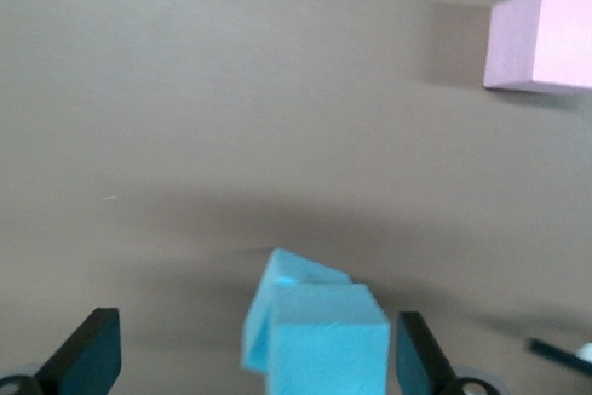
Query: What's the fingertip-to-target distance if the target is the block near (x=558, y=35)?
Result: Approximately 9.8 inches.
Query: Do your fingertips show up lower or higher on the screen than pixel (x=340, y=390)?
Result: Higher.
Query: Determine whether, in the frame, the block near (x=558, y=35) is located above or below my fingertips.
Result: Above.
